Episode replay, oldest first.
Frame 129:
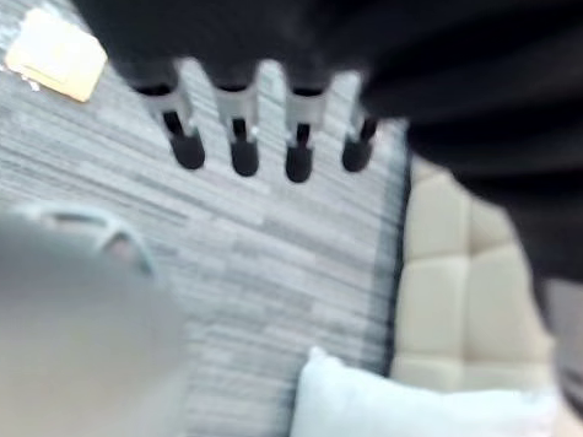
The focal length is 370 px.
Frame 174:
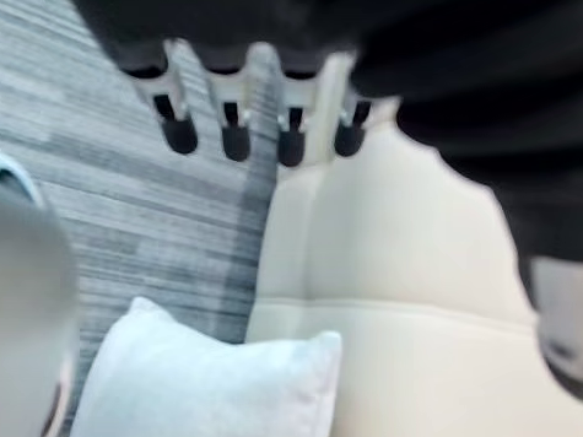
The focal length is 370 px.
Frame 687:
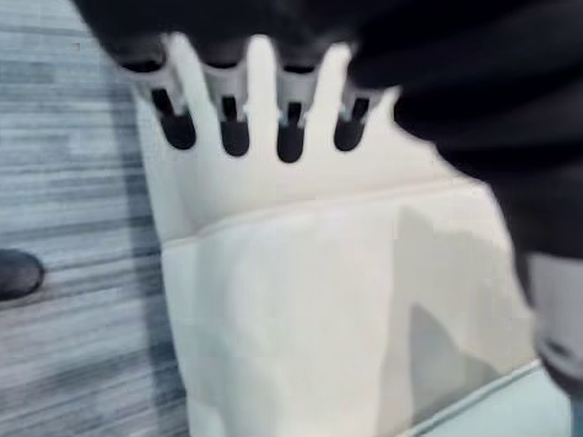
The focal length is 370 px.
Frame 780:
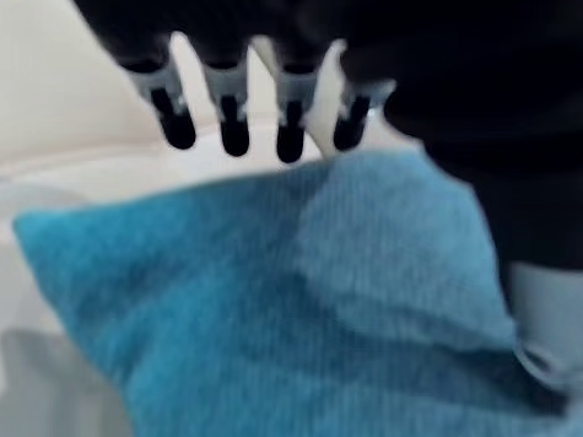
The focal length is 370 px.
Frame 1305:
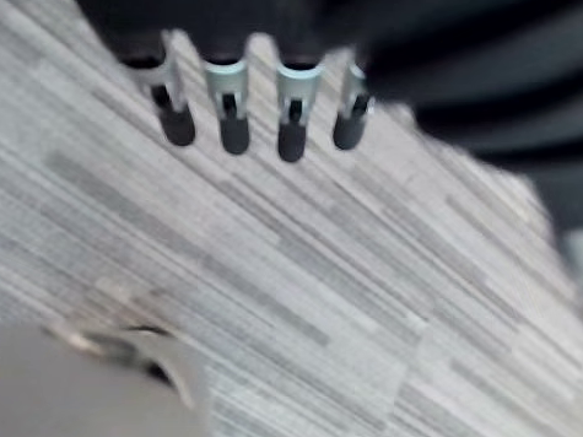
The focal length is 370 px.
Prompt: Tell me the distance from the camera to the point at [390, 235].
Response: about 31.3 inches

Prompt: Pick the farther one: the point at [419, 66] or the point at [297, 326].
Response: the point at [297, 326]

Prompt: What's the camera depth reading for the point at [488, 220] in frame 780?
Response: about 2.8 inches

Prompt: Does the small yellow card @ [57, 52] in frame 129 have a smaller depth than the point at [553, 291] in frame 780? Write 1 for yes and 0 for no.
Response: 0

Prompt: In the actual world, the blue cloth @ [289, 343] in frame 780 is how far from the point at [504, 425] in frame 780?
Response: about 2.4 inches

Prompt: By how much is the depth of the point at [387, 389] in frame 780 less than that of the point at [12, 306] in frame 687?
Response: 14.9 inches

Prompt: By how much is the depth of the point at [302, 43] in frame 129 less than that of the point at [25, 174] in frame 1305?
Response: 18.9 inches

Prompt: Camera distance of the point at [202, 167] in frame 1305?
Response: about 26.5 inches

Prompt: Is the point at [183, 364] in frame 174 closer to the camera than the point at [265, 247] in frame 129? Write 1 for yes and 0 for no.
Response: 1

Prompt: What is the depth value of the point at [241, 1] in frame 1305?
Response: about 2.7 inches

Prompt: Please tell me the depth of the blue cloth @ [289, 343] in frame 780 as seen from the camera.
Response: about 4.6 inches

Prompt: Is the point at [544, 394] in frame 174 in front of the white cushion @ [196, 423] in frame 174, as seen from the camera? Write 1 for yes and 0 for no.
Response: 0

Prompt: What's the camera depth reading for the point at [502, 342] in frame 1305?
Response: about 33.1 inches

